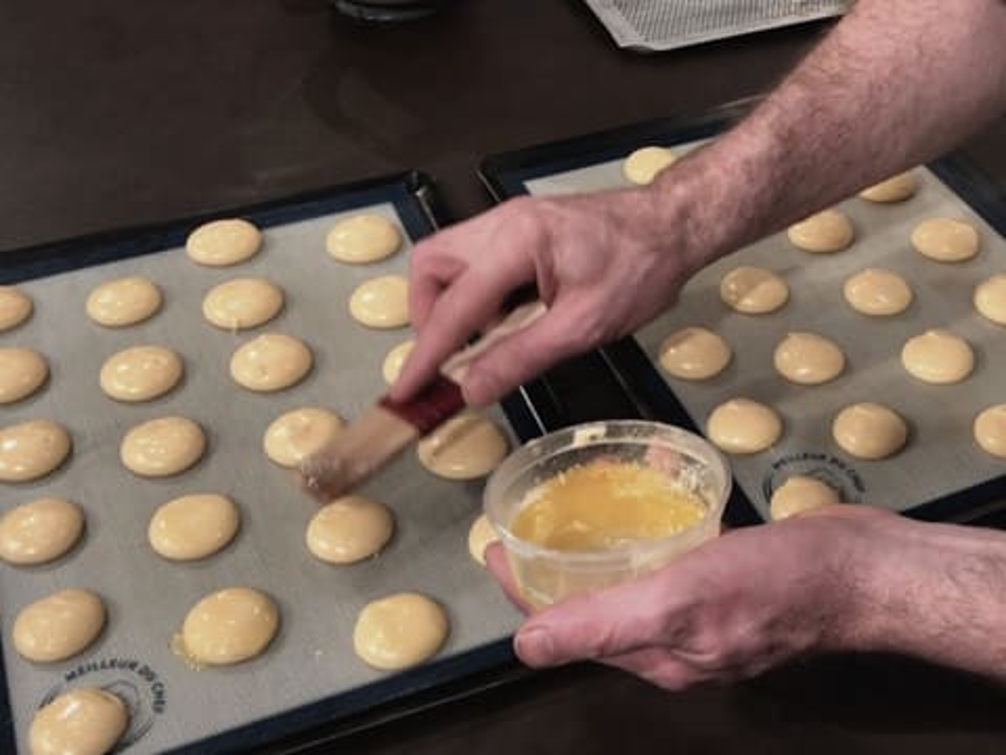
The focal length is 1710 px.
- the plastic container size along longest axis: 111 mm
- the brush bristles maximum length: 57 mm
